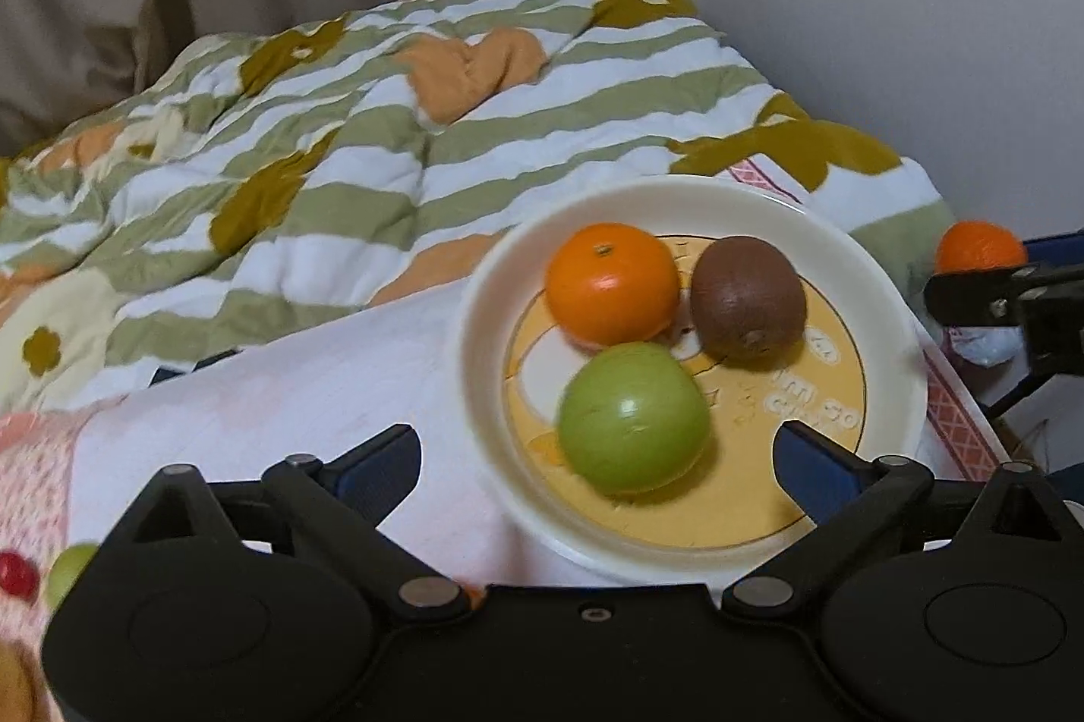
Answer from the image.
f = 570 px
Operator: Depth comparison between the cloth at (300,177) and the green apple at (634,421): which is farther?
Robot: The cloth
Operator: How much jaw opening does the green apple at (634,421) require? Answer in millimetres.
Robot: 52 mm
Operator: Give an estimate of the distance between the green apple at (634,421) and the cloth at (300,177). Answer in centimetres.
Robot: 58.8 cm
